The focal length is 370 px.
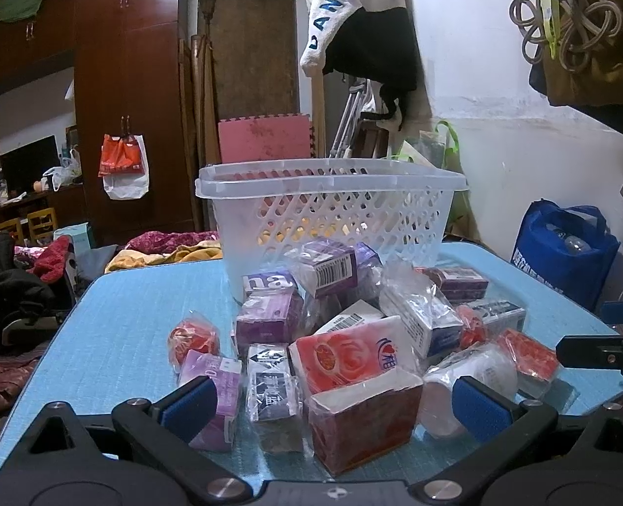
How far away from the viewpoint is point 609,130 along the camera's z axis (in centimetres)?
56.0

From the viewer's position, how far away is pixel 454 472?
0.058 meters

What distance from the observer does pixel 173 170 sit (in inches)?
91.68

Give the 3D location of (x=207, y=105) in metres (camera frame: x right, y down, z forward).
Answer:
(-0.790, -1.135, 2.561)

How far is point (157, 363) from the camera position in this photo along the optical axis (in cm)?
27.3

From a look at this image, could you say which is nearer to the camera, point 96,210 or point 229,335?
point 229,335

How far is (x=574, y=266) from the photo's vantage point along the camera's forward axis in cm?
59.0

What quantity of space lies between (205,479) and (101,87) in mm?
2701

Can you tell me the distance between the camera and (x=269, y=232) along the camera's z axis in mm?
335

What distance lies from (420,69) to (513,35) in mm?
563

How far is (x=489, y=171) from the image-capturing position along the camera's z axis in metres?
1.032

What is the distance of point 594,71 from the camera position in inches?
15.33

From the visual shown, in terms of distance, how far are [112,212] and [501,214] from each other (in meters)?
2.362

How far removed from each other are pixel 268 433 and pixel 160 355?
15.1cm

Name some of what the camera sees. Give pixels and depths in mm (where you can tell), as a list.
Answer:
- red ball-shaped packet (193, 338): 248 mm
- purple box (222, 390)
- dark red box (365, 424): 170 mm
- pink tissue pack (358, 352): 212 mm
- blue table (126, 336): 312 mm
- white roll (482, 364): 199 mm

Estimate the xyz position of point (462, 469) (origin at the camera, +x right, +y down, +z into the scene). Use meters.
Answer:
(0.030, 0.042, 0.059)

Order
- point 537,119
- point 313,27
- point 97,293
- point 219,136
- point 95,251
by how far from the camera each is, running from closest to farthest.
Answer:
point 97,293 < point 537,119 < point 313,27 < point 95,251 < point 219,136

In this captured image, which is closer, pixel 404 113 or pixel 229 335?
pixel 229 335
